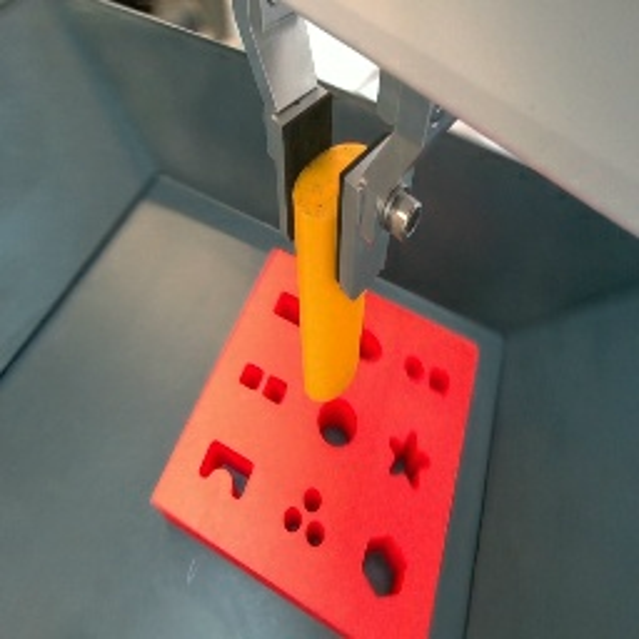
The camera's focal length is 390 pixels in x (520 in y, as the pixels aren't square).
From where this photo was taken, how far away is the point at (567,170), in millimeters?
approximately 62 millimeters
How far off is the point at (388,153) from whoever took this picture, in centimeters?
approximately 11.1 centimeters
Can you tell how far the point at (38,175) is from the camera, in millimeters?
approximately 445 millimeters
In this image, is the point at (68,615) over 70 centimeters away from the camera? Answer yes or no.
no
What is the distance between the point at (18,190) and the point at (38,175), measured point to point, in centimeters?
approximately 2.5 centimeters
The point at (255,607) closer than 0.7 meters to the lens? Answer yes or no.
yes
